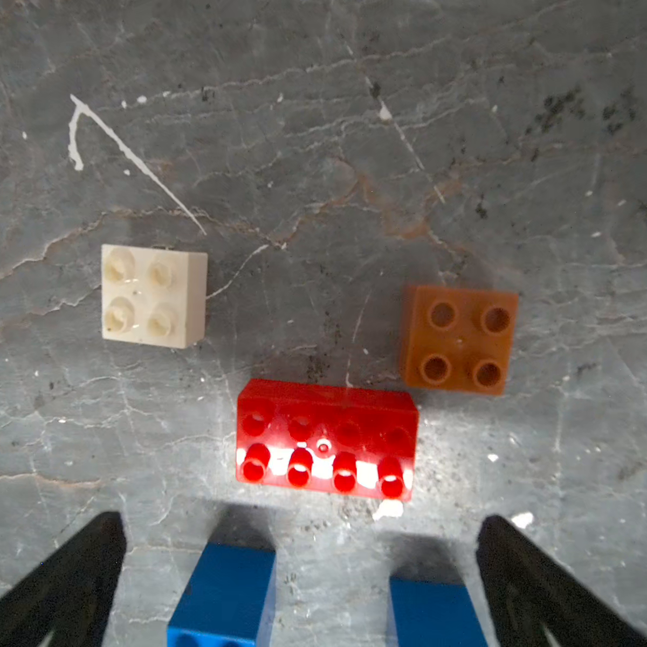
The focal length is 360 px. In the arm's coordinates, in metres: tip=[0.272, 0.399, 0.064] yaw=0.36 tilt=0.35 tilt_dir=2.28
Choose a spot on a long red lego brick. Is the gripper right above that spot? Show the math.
Long red lego brick: pixel (326, 439)
Spot straight below the gripper: (319, 464)
Offset right in the picture ≈ 0.002 m
Offset up in the picture ≈ 0.009 m
Picture right, in the arm's axes = (cos(yaw), sin(yaw)) = (cos(0.36), sin(0.36)) = (0.936, 0.352)
Picture up, in the arm's axes = (-sin(yaw), cos(yaw)) = (-0.352, 0.936)
Move = offset right × picture right + offset up × picture up = 0.002 × (0.936, 0.352) + 0.009 × (-0.352, 0.936) = (-0.001, 0.009) m
Target = tip + move = (0.272, 0.399) + (-0.001, 0.009) = (0.271, 0.408) m
Distance to move = √((-0.001)² + 0.009²) = 0.009 m
Lined up (within 0.02 m)? 0.009 < 0.02, so yes
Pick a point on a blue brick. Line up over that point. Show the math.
Blue brick: pixel (434, 618)
Spot straight below the gripper: (319, 464)
Offset right in the picture ≈ 0.044 m
Offset up in the picture ≈ -0.057 m
Picture right, in the arm's axes = (cos(yaw), sin(yaw)) = (cos(0.36), sin(0.36)) = (0.936, 0.352)
Picture up, in the arm's axes = (-sin(yaw), cos(yaw)) = (-0.352, 0.936)
Move = offset right × picture right + offset up × picture up = 0.044 × (0.936, 0.352) + (-0.057) × (-0.352, 0.936) = (0.061, -0.038) m
Target = tip + move = (0.272, 0.399) + (0.061, -0.038) = (0.333, 0.361) m
Distance to move = √(0.061² + (-0.038)²) = 0.072 m
Lined up to begin with (within 0.02 m)? 0.072 ≥ 0.02, so no
